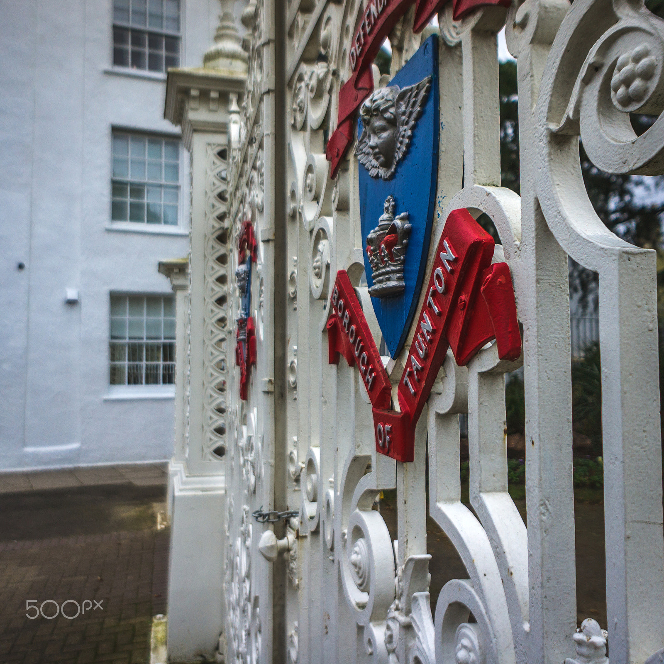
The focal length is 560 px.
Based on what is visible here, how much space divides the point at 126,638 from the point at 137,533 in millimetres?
2468

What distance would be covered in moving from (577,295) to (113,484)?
23.4ft

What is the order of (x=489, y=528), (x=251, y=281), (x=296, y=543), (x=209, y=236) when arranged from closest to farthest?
(x=489, y=528) < (x=296, y=543) < (x=251, y=281) < (x=209, y=236)

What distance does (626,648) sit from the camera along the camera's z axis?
0.52 meters

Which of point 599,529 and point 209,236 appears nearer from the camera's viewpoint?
point 209,236

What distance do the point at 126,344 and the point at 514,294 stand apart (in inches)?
425

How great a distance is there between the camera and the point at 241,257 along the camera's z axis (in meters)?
2.75

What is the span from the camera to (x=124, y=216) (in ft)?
35.4

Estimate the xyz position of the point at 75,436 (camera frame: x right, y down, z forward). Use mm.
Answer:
(-4572, 1859, 10031)

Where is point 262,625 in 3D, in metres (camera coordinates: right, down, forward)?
(-0.23, 0.98, 1.88)

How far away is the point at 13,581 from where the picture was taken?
5129 mm

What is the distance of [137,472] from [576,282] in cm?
759

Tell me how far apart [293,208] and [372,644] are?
1203 millimetres

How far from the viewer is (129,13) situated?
35.7 ft

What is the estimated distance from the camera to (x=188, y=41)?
11141mm

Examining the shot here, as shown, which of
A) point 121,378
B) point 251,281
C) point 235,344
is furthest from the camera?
point 121,378

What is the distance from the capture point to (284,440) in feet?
6.04

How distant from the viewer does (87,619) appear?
4.48m

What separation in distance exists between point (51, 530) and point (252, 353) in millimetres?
5592

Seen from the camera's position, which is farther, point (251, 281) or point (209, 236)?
point (209, 236)

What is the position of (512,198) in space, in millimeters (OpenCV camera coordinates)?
(230, -169, 717)

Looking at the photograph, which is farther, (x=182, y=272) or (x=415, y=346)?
(x=182, y=272)

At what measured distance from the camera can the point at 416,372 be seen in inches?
35.0
